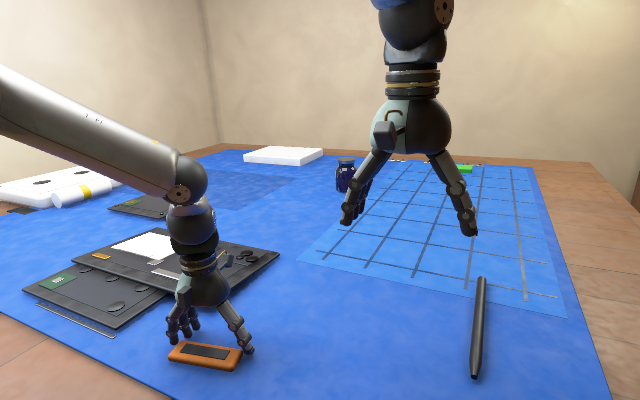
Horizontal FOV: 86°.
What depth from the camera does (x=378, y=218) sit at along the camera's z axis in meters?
1.19

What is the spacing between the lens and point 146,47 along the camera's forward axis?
8.158 ft

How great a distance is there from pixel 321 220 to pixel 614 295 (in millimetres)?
790

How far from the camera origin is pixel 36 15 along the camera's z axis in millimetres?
1882

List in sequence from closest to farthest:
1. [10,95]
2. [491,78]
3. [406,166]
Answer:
[10,95] → [406,166] → [491,78]

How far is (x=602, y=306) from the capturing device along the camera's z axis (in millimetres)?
717

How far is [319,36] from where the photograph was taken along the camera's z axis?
8.286 feet

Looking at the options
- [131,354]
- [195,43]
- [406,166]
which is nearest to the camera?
[131,354]

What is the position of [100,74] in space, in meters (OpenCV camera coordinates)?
(-1.422, -0.813, 2.220)

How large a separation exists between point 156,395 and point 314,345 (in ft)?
0.89

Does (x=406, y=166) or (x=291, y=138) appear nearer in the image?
(x=406, y=166)

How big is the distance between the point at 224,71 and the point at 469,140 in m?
2.09

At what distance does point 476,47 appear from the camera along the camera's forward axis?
2.12m

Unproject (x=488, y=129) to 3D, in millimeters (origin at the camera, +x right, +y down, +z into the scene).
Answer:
(1098, -459, 2233)

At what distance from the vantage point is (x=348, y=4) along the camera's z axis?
2366 millimetres

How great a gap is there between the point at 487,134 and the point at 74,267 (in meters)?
2.28

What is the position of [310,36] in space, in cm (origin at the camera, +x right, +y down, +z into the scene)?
(-7.1, -121.9, 255.5)

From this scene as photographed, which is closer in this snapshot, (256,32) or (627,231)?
(627,231)

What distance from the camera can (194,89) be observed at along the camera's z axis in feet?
9.60

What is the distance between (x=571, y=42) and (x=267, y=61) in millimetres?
2038

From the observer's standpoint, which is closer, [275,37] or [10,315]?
[10,315]

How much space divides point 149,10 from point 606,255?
9.686 feet

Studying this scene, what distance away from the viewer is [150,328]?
0.70 m
